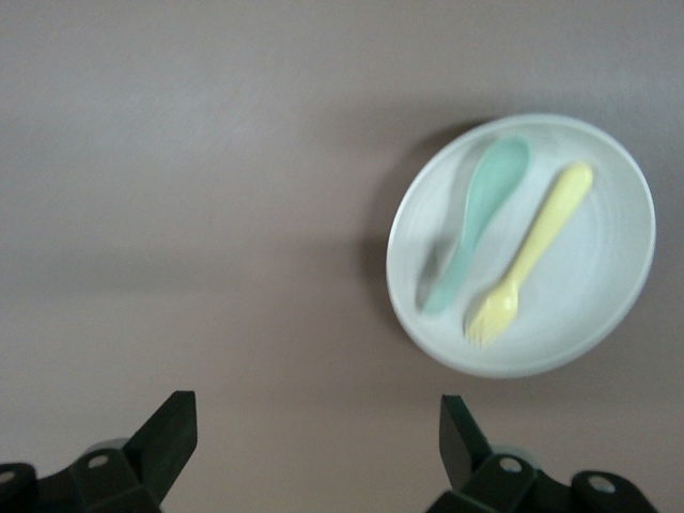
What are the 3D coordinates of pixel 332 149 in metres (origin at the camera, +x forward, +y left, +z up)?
(0.303, 0.009, 0.082)

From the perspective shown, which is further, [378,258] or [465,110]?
[378,258]

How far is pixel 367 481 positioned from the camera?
39.7 centimetres

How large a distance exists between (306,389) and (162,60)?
10.99 inches

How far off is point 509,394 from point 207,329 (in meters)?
0.272

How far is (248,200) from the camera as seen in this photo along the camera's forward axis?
31.3 cm

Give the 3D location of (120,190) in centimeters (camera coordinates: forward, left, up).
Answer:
(30.8, 16.9, 5.3)

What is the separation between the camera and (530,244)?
324 millimetres

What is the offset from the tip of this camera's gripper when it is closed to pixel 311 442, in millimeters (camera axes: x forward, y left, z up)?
(217, 21, -106)

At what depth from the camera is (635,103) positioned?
0.298m

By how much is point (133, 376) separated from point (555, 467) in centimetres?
40.2

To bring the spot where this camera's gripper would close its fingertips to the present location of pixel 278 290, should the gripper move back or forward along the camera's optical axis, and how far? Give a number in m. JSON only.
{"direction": "forward", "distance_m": 0.171}

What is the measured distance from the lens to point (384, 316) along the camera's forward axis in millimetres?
345

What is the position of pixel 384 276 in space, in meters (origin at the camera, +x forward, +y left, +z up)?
(0.335, -0.031, -0.012)

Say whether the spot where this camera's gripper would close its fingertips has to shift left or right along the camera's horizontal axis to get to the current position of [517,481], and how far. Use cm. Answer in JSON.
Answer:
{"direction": "right", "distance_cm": 5.2}

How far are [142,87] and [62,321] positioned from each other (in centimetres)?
20.2

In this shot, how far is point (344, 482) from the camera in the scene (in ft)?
1.302

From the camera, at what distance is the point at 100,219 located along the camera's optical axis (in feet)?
1.032

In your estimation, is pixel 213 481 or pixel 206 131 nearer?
pixel 206 131

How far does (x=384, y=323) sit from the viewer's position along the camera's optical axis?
347 millimetres

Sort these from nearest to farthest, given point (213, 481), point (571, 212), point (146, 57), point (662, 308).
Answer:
point (146, 57), point (571, 212), point (662, 308), point (213, 481)

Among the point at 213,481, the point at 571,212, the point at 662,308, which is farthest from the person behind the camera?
the point at 213,481

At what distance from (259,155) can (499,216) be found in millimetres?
188

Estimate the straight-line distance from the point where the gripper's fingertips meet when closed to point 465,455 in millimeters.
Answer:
65

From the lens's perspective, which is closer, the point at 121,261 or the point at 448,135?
the point at 448,135

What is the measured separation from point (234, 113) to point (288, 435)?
27.9cm

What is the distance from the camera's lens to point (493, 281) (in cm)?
33.8
